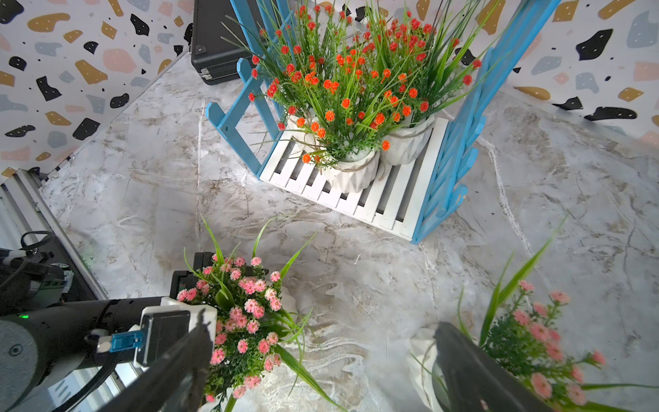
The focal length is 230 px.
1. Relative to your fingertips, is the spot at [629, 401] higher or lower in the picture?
The spot at [629, 401] is lower in the picture.
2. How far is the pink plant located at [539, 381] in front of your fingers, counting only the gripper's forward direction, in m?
Looks like 0.018m.
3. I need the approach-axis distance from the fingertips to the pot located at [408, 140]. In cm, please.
26.9cm.
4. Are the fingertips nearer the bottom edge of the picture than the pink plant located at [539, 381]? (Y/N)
N.
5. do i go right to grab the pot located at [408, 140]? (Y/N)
Y
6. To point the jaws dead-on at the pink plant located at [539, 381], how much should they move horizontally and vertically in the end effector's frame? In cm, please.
The gripper should go 12.8cm to the right and 6.3cm down.
